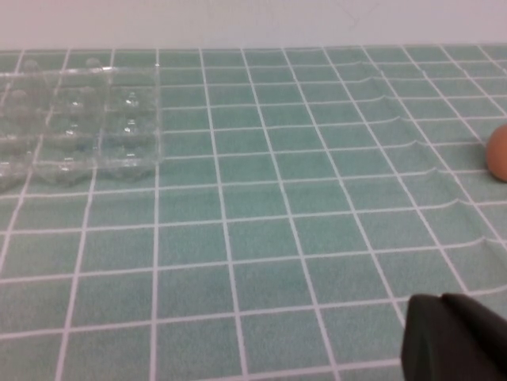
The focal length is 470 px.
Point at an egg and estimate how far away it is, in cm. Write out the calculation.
Pixel: (499, 153)
Opposite edges: (496, 128), (496, 178)
Apparent size = 178 − 128 = 50 px
Real size ≈ 3.8 cm
Distance = focal length × real size / apparent size = 470 × 3.8 / 50 = 35.7 cm
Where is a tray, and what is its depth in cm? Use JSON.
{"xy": [80, 119], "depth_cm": 40.7}
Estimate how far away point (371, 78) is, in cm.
48.7
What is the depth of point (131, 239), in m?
0.311
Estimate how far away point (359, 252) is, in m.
0.314
